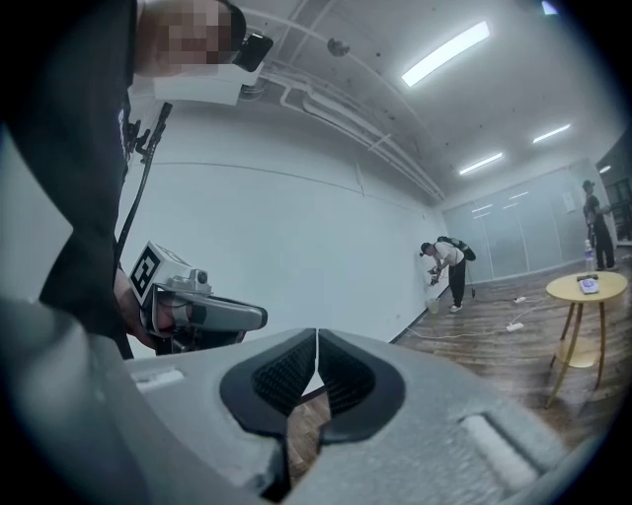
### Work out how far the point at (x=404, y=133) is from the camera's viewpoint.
2.36 meters, roughly.

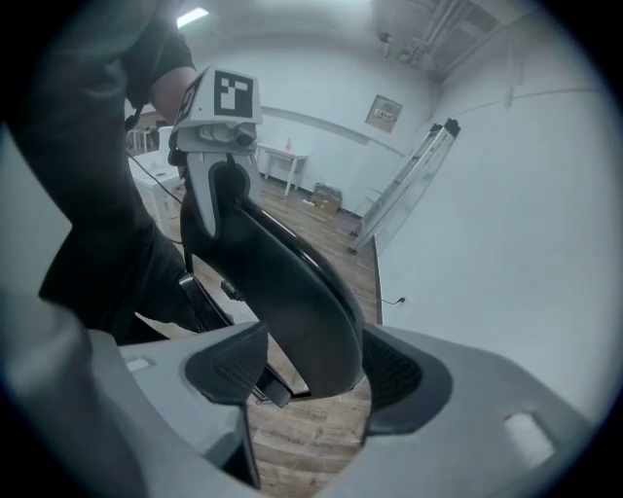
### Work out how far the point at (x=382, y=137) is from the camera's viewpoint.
1.97 meters, roughly.

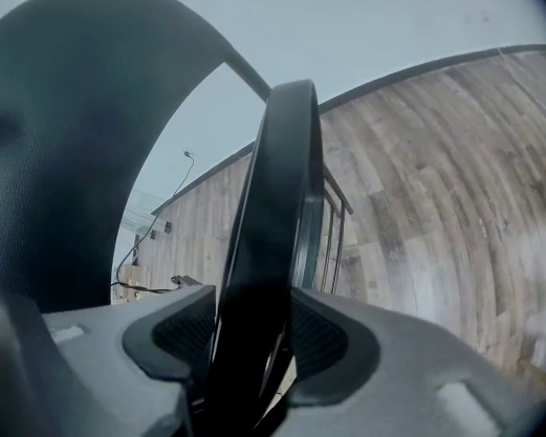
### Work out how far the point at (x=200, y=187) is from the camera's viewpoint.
1.45 meters, roughly.

